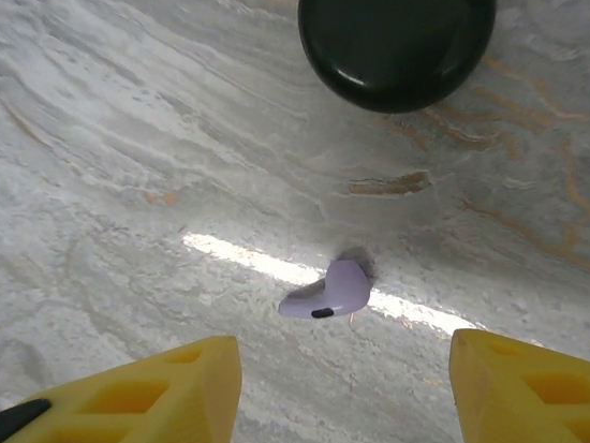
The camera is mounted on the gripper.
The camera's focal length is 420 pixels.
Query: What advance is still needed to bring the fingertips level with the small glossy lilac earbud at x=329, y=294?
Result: Around 1.3 inches
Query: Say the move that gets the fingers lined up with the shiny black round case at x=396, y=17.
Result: Right: 0.5 inches, then up: 2.7 inches
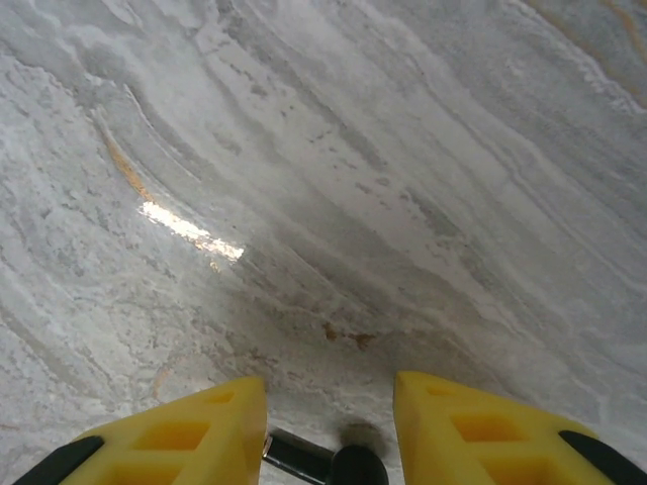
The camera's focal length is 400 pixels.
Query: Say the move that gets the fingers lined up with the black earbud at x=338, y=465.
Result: Right: 0.1 inches, then down: 0.6 inches
